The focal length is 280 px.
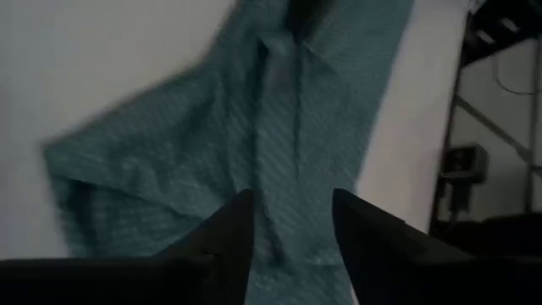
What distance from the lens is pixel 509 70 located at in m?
2.098

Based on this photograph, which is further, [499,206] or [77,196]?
[499,206]

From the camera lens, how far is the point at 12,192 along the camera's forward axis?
0.636 ft

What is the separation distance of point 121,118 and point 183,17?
0.128 meters

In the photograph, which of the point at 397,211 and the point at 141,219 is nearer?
the point at 141,219

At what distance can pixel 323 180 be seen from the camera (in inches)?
11.22

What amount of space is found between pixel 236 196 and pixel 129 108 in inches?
7.22

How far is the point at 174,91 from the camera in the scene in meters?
0.250

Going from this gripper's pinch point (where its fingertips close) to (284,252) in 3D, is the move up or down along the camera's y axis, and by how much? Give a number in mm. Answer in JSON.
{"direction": "down", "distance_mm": 68}

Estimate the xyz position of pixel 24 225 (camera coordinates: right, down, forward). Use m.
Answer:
(-0.176, 0.050, 0.192)

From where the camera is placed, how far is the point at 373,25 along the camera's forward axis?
1.234 ft

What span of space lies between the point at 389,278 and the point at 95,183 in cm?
20.6

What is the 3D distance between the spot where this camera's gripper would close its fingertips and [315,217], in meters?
0.169

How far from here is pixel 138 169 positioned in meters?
0.213

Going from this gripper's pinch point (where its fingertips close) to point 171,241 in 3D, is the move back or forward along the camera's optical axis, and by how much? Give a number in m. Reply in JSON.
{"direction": "forward", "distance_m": 0.112}

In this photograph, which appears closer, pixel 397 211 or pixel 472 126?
pixel 397 211

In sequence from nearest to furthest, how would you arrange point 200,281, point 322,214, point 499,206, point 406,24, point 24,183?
point 200,281, point 24,183, point 322,214, point 406,24, point 499,206

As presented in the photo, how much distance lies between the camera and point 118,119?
223 millimetres

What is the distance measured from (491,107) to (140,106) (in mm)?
2431

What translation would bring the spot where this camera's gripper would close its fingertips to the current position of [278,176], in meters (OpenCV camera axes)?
(-0.005, 0.001, 0.152)

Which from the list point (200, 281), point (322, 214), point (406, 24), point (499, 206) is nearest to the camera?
point (200, 281)

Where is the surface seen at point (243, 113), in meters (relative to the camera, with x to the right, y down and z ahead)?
(-0.029, -0.041, 0.269)

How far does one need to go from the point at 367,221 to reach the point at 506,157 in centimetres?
246.8

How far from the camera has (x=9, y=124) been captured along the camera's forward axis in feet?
0.661

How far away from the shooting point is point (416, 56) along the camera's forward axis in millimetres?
398

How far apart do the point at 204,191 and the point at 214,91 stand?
0.321 ft

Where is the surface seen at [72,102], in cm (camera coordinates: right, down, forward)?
(-16.3, -4.3, 22.0)
